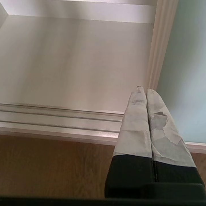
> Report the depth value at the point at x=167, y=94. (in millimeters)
around 336 millimeters
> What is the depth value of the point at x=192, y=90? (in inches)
around 12.5 inches
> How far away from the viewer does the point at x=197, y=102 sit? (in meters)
around 0.348 meters
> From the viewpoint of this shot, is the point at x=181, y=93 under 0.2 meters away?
no
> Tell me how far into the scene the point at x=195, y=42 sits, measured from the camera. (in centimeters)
around 22.6 centimeters
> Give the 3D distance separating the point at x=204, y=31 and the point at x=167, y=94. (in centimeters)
around 14.5 centimeters
